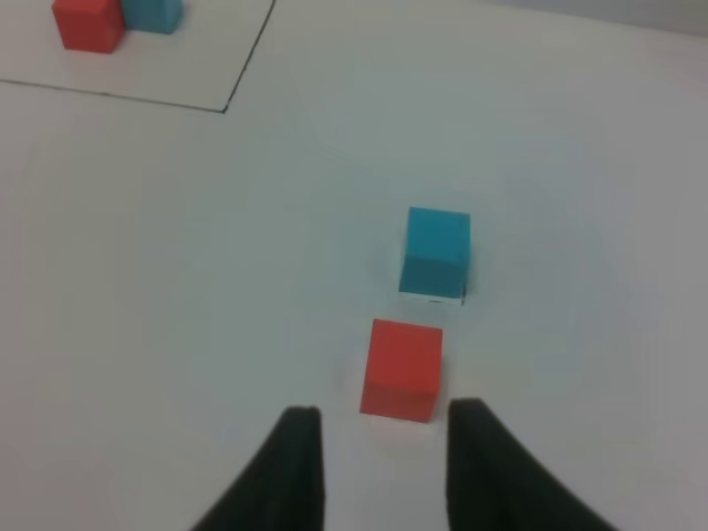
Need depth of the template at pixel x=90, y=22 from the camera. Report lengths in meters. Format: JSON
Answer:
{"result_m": 0.526}
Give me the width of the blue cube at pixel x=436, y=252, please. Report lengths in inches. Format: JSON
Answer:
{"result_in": 1.5}
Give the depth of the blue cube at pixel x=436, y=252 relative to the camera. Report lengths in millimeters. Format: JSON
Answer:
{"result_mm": 401}
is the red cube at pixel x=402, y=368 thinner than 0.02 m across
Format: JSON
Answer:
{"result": false}
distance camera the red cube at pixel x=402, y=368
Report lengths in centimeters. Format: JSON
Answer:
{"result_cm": 34.6}
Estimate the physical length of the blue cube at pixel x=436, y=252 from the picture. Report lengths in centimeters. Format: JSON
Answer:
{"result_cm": 5.5}
